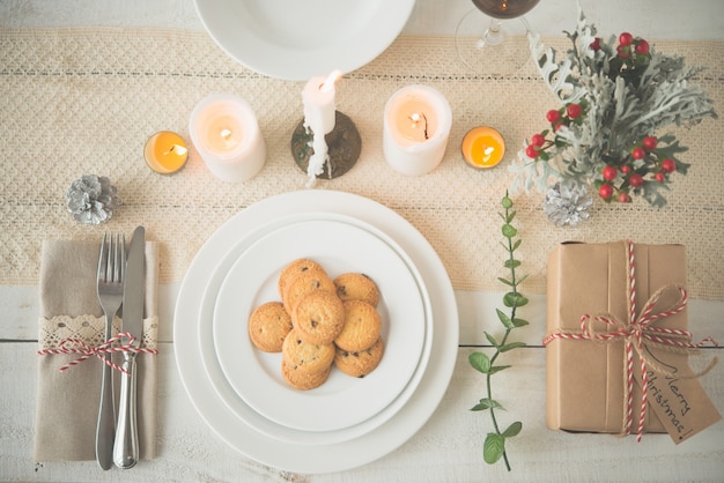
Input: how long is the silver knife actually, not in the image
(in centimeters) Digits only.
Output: 22.6
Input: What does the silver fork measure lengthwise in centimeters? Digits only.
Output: 22.0
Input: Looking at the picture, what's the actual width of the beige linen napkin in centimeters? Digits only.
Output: 11.0
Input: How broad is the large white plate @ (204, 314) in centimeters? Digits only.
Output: 26.3
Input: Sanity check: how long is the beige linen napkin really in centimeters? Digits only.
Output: 20.8
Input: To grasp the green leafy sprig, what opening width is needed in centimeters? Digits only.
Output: 4.9
